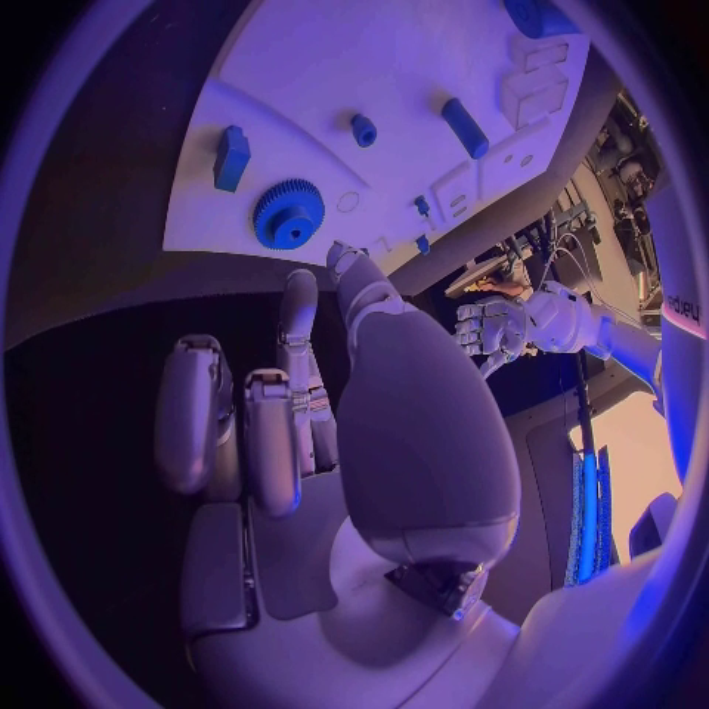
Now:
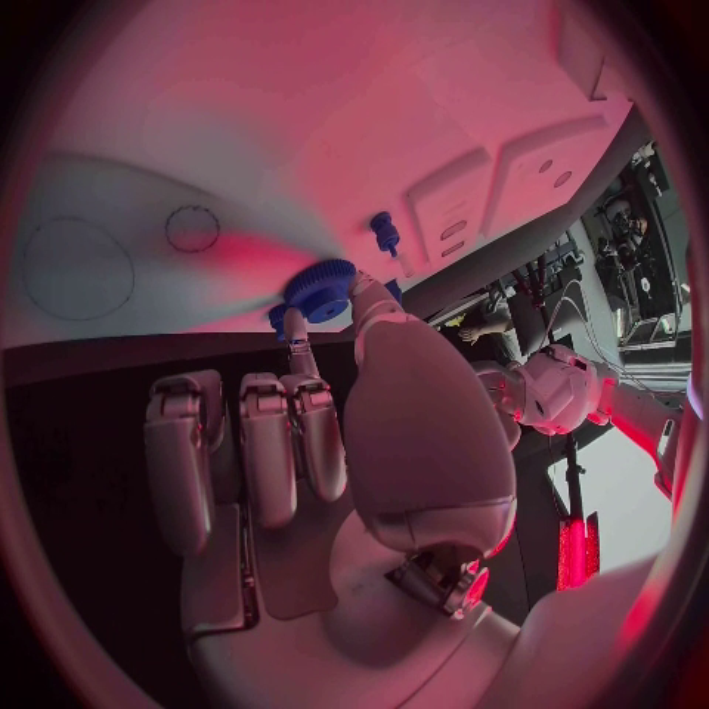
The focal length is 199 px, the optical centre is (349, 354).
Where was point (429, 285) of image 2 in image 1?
[447, 241]
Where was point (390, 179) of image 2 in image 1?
[425, 181]
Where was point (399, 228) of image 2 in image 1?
[429, 203]
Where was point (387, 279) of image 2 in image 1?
[419, 235]
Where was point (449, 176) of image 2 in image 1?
[452, 177]
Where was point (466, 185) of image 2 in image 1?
[460, 179]
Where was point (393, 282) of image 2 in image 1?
[423, 237]
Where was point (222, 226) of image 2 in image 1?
[358, 201]
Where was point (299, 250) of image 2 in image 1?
[381, 215]
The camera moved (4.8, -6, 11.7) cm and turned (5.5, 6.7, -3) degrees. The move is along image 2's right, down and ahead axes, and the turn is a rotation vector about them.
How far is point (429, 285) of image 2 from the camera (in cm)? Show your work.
Same point in image 1: (447, 241)
Lens distortion: too large to triangulate
Depth by eye ≈ 29.4 cm
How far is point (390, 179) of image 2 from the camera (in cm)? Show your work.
Same point in image 1: (425, 181)
Lens distortion: too large to triangulate
Depth by eye ≈ 8.3 cm
